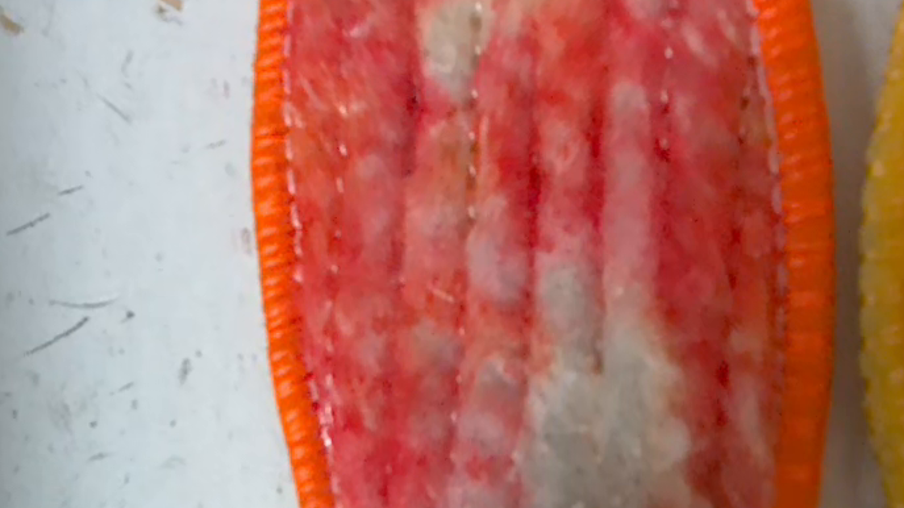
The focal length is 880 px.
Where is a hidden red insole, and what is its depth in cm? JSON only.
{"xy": [542, 116], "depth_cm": 10.1}
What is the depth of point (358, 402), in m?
0.112
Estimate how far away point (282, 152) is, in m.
0.115
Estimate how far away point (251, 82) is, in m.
0.128
